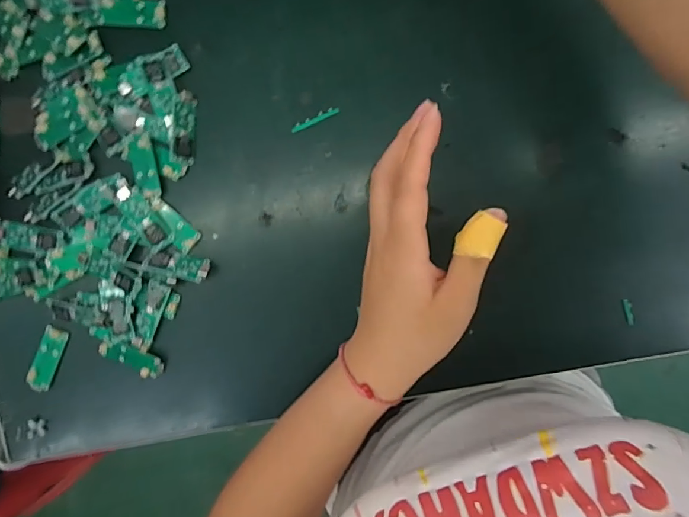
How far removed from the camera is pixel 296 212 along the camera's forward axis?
1.074 feet

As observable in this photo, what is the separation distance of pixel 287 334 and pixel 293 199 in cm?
10.6

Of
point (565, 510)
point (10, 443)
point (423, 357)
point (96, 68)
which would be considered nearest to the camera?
point (565, 510)

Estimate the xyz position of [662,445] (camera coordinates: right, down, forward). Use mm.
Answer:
(148, 87, 206)

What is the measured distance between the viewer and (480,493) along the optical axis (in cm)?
21.3

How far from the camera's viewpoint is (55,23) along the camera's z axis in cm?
31.2

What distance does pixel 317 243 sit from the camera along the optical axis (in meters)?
0.329

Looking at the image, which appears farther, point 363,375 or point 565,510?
point 363,375

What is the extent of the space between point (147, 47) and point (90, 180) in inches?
4.31

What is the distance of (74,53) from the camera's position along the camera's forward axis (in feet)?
1.005

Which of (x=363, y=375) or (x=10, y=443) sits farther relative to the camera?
(x=10, y=443)

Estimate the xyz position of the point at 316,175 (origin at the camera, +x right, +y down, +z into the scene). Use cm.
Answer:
(-2.2, -6.3, 32.4)

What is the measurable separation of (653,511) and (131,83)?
0.388 m

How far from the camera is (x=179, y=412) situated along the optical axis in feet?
1.136

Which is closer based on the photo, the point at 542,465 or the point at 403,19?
the point at 542,465

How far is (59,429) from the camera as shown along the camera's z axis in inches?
13.82

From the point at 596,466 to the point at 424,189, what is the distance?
153 mm

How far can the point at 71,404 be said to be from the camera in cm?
34.9

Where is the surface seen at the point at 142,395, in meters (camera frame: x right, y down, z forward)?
(-0.161, 0.108, 0.342)

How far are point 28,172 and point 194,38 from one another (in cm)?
16.3

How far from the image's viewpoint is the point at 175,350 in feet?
1.127

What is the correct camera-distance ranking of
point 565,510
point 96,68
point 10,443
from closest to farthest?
point 565,510
point 96,68
point 10,443

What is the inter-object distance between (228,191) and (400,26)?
0.183 meters
